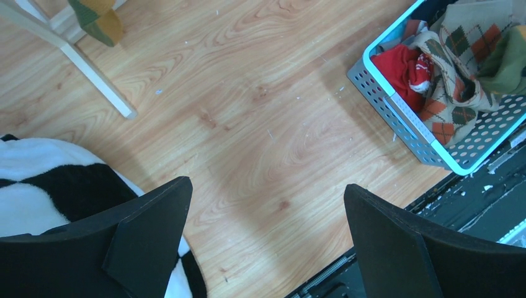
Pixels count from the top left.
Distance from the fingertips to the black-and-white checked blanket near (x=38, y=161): 24.3cm.
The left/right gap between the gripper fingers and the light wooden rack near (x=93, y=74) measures 23.8cm to the left.
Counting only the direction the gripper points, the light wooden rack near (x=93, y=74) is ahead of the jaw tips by 22.3cm.
